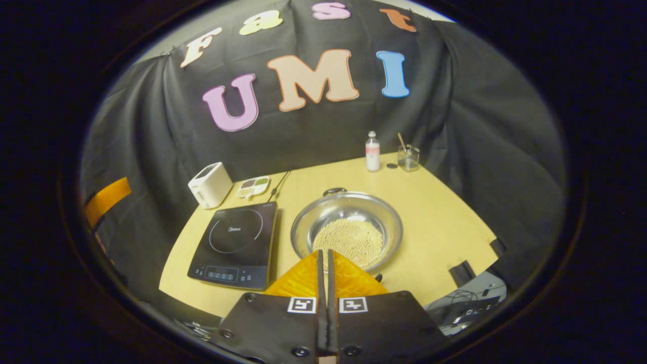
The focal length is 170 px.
**Question:** Compared with the spot at (334, 71), is the wooden bench at (444, 222) closer to the camera?
**Answer:** Yes

**Question:** Depth of the spot at (251, 171) from the viewer? A rough figure will do.
**Answer:** The spot at (251, 171) lies at roughly 770 mm from the camera.

**Question:** How far into the scene is the round shiny steel pot at (347, 227), counting from the camera? A rough figure will do.
**Answer:** From where the picture was taken, the round shiny steel pot at (347, 227) is about 442 mm away.

**Question:** Straight-line distance, the round shiny steel pot at (347, 227) to the spot at (286, 263)? A rough figure will do.
**Answer:** The round shiny steel pot at (347, 227) and the spot at (286, 263) sit about 201 mm from each other.

**Question:** How much farther into the scene does the spot at (452, 172) lie than the spot at (281, 269)? A rough figure will do.
**Answer:** The spot at (452, 172) is more remote from the camera than the spot at (281, 269) by 433 mm.

**Question:** How far away does the spot at (353, 266) sit from the point where this was shot? A rough figure will do.
**Answer:** Looking through the camera, the spot at (353, 266) is about 107 mm away.

**Question:** I need to know if the spot at (344, 228) is closer than 200 mm to the camera.
**Answer:** No

